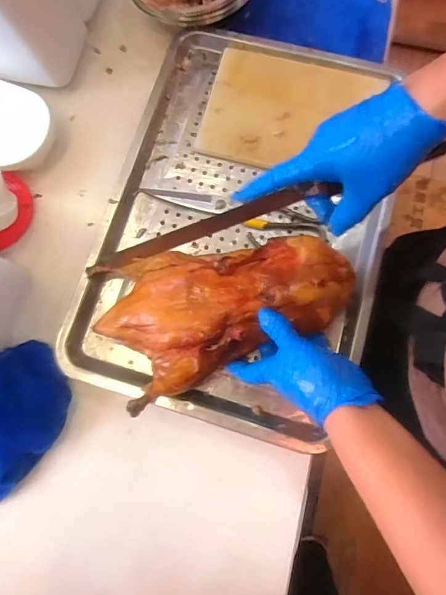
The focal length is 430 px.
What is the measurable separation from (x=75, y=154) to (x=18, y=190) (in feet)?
0.301

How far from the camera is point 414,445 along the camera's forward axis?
0.368 metres

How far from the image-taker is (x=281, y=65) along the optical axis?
536 millimetres

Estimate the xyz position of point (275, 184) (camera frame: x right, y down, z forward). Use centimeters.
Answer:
(4.3, -9.4, 34.1)

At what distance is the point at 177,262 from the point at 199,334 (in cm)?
8.3

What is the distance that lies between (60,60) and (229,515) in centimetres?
61.8

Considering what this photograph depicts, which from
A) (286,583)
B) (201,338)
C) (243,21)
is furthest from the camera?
(243,21)

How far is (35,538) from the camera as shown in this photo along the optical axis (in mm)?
529

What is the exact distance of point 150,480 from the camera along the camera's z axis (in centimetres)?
54.1

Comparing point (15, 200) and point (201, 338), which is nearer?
point (201, 338)

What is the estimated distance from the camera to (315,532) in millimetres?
1246

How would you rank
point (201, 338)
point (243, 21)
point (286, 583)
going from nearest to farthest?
1. point (201, 338)
2. point (286, 583)
3. point (243, 21)

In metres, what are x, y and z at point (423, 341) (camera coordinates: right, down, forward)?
(0.192, 0.039, 0.412)

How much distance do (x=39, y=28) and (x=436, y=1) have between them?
4.101 ft

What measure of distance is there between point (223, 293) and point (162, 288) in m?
0.064

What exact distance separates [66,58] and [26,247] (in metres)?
0.268

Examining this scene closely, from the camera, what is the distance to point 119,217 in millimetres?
546

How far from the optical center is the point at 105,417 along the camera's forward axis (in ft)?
1.800

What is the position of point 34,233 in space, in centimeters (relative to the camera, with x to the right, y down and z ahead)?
(-25.4, -8.9, 58.1)

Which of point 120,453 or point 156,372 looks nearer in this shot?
point 156,372

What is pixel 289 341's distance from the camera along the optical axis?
411 millimetres

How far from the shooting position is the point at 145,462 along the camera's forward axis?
1.782 ft
